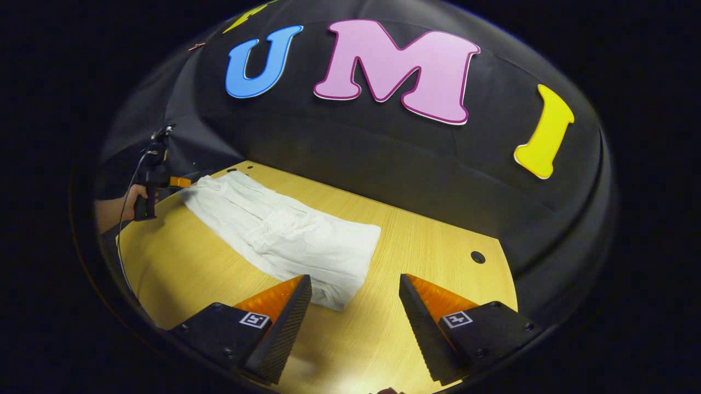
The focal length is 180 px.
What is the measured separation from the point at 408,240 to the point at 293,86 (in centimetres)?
55.7

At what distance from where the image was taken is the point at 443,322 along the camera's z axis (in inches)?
2.38

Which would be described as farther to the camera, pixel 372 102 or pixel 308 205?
pixel 308 205

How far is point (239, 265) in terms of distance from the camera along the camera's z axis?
0.925 feet

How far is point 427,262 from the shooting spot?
0.358 meters

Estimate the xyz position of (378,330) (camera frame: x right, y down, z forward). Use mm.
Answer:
(43, 237, 208)

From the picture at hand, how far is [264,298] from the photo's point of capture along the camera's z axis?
0.094m

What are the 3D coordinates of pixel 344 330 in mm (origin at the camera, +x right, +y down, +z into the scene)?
(-12, 230, 206)

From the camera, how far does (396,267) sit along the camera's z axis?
0.341 meters

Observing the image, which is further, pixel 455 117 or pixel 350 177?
pixel 350 177

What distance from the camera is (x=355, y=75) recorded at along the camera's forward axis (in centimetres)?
30.4

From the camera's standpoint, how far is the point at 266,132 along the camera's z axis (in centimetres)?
51.5

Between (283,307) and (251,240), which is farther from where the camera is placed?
(251,240)

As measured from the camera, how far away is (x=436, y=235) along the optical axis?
1.487ft

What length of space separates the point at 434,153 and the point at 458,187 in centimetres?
12.9

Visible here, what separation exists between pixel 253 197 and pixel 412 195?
49.2 centimetres

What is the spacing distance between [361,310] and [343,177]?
1.409 ft

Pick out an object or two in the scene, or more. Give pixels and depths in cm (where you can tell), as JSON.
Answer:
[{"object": "trousers", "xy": [285, 235], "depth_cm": 36.0}, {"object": "table", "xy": [438, 241], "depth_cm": 43.0}, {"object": "cable", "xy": [119, 242]}]
